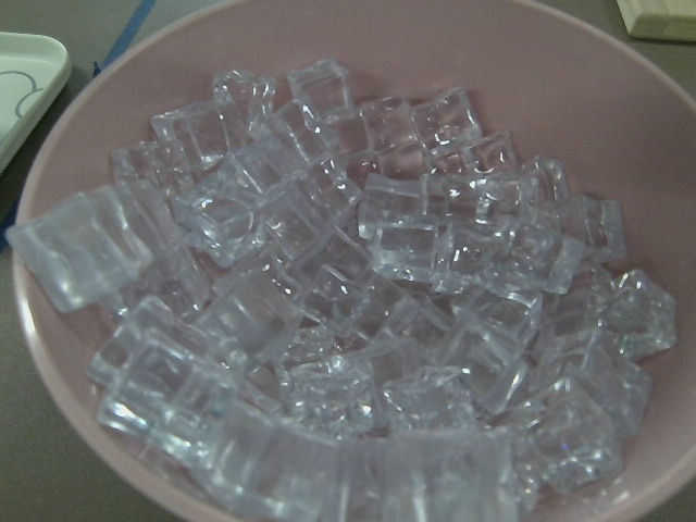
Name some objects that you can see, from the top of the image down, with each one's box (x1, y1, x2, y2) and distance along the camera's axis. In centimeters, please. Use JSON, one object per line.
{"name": "pink bowl", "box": [14, 0, 696, 522], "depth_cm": 19.1}
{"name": "white tray", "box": [0, 32, 71, 174], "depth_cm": 32.0}
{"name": "clear plastic ice cube", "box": [287, 58, 355, 122], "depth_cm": 21.0}
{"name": "clear plastic ice cube", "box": [213, 70, 276, 129], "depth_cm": 20.3}
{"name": "clear plastic ice cube", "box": [412, 88, 482, 153], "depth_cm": 22.0}
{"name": "clear plastic ice cube", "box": [360, 97, 419, 153], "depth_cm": 22.1}
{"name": "clear plastic ice cube", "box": [150, 100, 250, 170], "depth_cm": 19.2}
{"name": "clear plastic ice cube", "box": [462, 130, 519, 175], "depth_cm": 21.7}
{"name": "clear plastic ice cube", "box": [110, 141, 201, 196], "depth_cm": 18.5}
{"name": "clear plastic ice cube", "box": [358, 174, 422, 239], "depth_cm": 21.0}
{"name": "clear plastic ice cube", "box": [7, 181, 182, 312], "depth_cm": 13.9}
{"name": "clear plastic ice cube", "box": [544, 195, 626, 262], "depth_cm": 19.2}
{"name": "clear plastic ice cube", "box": [368, 217, 439, 283], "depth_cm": 20.0}
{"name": "clear plastic ice cube", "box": [601, 270, 678, 360], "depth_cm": 16.7}
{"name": "clear plastic ice cube", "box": [192, 401, 338, 522], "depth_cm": 11.7}
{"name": "clear plastic ice cube", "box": [381, 430, 519, 522], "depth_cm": 11.7}

